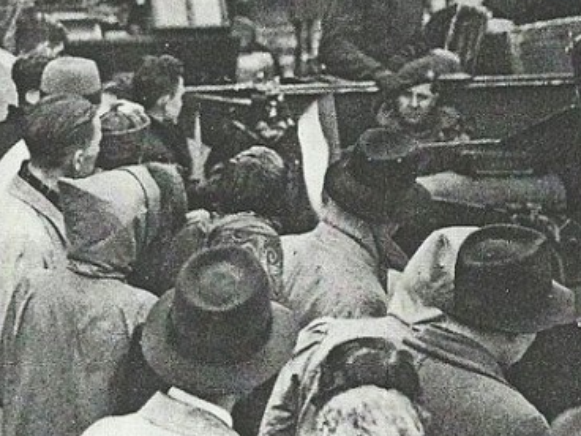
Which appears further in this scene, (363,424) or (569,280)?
(569,280)

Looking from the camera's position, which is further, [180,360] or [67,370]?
[67,370]

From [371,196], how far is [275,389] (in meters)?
1.00

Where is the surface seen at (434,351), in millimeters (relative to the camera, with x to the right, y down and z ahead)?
(294, 271, 3620)

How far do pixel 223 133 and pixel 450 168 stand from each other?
167 centimetres

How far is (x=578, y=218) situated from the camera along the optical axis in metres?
7.12

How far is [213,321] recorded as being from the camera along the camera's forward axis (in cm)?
340

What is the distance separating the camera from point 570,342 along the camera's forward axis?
6.57 meters

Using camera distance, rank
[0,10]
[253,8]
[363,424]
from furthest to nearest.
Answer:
[253,8] → [0,10] → [363,424]

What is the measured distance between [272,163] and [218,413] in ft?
6.75

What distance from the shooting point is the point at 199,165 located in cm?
899

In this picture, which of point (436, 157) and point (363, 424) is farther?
point (436, 157)

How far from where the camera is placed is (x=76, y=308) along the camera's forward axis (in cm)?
462

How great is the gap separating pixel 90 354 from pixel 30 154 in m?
0.82

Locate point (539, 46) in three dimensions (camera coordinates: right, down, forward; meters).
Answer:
(1.36, -0.94, 9.69)

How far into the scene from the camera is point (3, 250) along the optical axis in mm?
5118

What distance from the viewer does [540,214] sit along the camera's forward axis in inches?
281

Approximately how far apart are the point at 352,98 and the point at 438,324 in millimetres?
4895

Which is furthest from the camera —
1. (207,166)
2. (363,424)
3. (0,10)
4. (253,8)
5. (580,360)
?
(253,8)

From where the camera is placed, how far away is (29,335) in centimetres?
467

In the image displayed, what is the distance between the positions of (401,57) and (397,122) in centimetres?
125

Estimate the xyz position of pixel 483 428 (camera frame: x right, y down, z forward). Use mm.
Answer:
(379, 414, 3500)

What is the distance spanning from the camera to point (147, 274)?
18.5 feet
